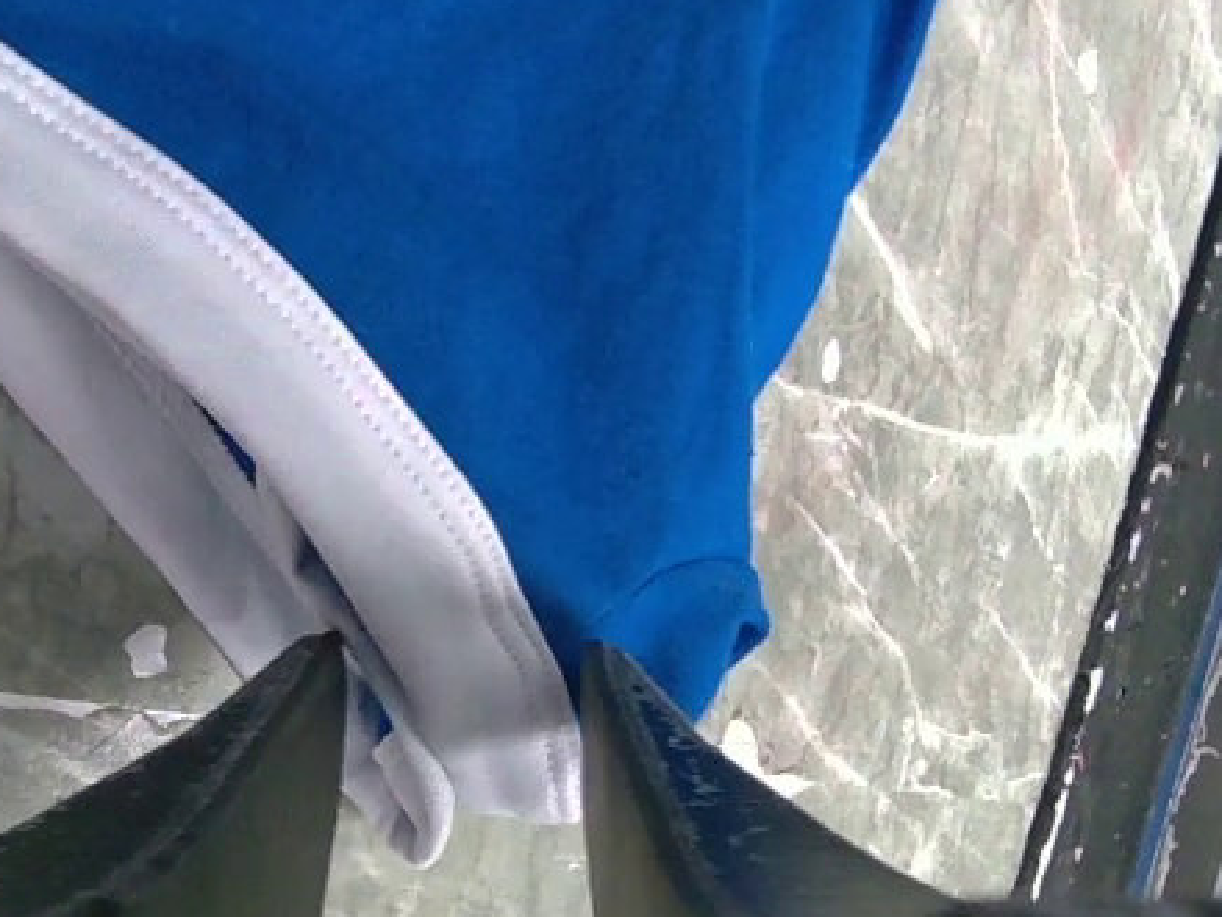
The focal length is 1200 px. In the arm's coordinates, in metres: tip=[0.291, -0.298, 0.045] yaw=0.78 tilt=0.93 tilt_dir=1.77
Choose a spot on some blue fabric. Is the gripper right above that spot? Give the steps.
Blue fabric: pixel (517, 73)
Where the gripper would land: (461, 667)
Gap right in the picture ≈ 0.019 m
Gap up in the picture ≈ 0.076 m
Picture right, in the arm's axes = (cos(yaw), sin(yaw)) = (cos(0.78), sin(0.78)) = (0.711, 0.703)
Picture up, in the arm's axes = (-sin(yaw), cos(yaw)) = (-0.703, 0.711)
Move = gap right × picture right + gap up × picture up = 0.019 × (0.711, 0.703) + 0.076 × (-0.703, 0.711) = (-0.040, 0.067) m
Goal = tip + move = (0.291, -0.298) + (-0.040, 0.067) = (0.251, -0.231) m
Distance to move = √((-0.040)² + 0.067²) = 0.078 m
Lined up (within 0.02 m)? 0.078 ≥ 0.02, so no
